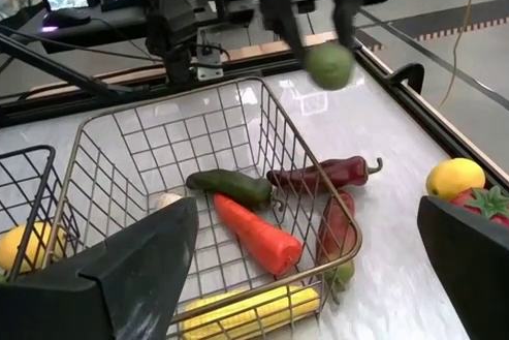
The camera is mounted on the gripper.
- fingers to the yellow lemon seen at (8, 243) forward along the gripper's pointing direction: 8.0 inches.
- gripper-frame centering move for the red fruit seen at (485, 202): 7.2 inches to the right, 3.7 inches down.
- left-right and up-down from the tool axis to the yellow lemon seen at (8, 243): 11.7 inches to the left, 6.2 inches down.
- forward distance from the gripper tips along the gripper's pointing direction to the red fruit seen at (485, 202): 7.2 inches.
